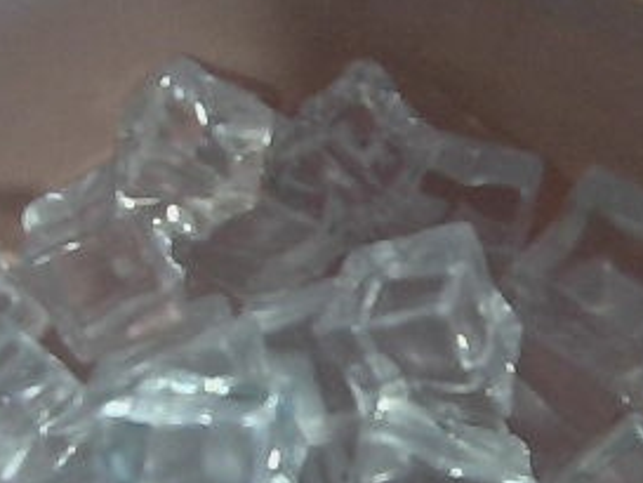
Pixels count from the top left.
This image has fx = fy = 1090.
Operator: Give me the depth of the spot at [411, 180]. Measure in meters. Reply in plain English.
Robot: Roughly 0.167 m from the viewpoint.
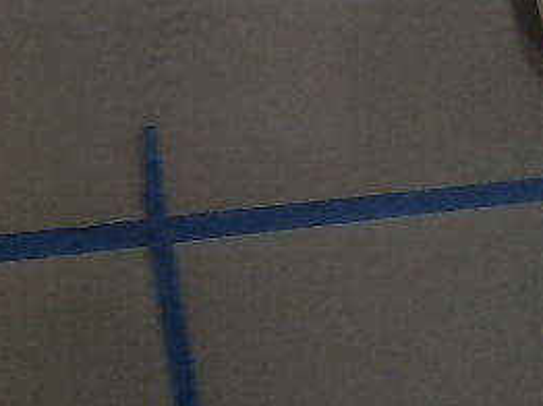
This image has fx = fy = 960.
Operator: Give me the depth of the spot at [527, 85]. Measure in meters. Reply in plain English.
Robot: Roughly 0.417 m from the viewpoint.
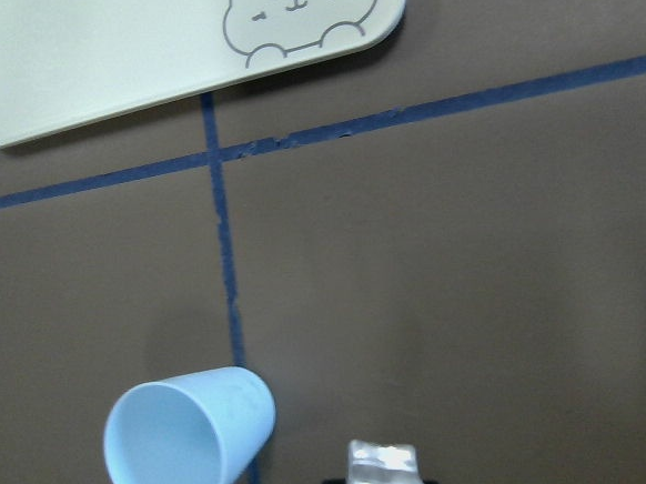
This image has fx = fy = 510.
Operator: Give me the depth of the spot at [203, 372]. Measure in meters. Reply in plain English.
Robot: Roughly 0.335 m from the viewpoint.
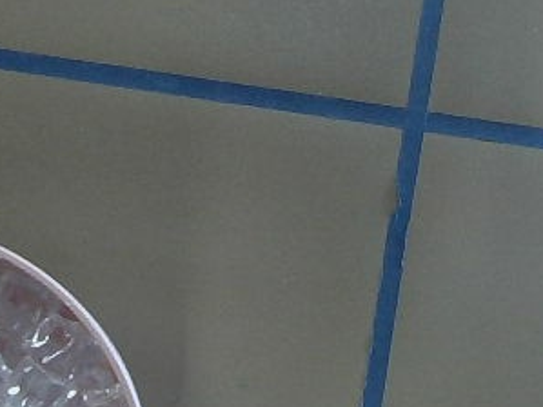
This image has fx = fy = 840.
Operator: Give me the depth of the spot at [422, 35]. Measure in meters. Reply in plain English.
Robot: Roughly 0.410 m from the viewpoint.
